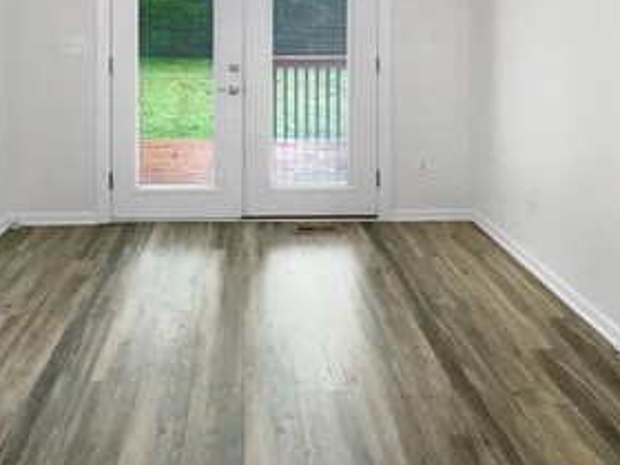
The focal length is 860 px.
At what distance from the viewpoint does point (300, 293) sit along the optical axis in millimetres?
4187

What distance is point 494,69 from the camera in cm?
523

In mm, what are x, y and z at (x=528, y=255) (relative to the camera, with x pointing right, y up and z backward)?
(1164, -111, -4749)

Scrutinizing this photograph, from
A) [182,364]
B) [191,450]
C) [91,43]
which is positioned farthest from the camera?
[91,43]

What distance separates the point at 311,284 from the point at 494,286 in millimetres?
905

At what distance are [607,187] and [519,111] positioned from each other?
127 cm

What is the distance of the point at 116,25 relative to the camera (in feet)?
17.7

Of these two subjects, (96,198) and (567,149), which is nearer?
(567,149)

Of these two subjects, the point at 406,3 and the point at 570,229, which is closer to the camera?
the point at 570,229

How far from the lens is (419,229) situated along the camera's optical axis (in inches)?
220

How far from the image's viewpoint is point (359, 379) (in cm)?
318

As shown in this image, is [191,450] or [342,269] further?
[342,269]

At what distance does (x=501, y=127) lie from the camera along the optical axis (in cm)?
516

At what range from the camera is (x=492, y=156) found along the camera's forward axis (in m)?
5.35

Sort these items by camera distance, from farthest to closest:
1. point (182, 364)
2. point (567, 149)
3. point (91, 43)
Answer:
point (91, 43), point (567, 149), point (182, 364)

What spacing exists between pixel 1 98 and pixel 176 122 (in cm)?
112

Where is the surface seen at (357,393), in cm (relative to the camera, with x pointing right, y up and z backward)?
(16, -54, -307)

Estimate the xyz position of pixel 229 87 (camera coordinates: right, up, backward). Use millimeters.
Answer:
(-532, 955, -5553)

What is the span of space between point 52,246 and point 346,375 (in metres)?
2.47

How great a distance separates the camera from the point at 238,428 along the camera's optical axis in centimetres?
279

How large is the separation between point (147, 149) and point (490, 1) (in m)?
2.39

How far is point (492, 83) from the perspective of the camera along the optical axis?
5.29 m

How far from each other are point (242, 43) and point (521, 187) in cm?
199
